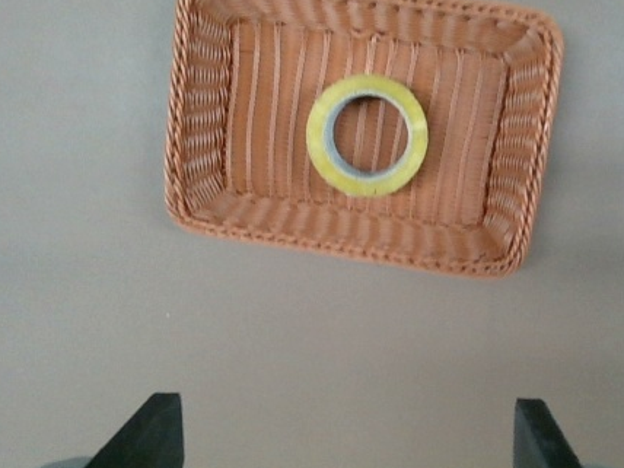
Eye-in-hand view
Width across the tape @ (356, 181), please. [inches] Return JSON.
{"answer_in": 4.5}
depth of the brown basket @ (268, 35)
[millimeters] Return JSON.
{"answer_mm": 557}
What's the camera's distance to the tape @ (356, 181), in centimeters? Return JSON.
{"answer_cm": 53.2}
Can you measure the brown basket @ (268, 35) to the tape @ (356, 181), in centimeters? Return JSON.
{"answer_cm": 17.2}
